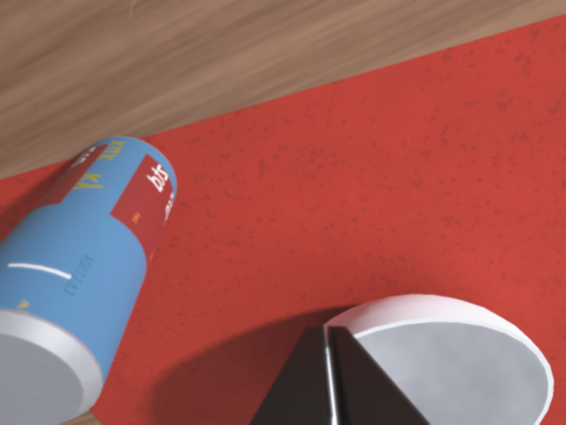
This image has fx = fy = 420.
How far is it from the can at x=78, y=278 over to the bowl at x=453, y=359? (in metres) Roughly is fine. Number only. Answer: 0.28
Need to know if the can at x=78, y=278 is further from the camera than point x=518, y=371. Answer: no
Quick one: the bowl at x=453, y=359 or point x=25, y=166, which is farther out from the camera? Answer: bowl at x=453, y=359
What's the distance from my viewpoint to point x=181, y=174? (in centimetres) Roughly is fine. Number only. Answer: 24
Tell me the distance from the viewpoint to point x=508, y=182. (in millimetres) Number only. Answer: 247
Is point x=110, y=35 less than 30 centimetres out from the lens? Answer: yes
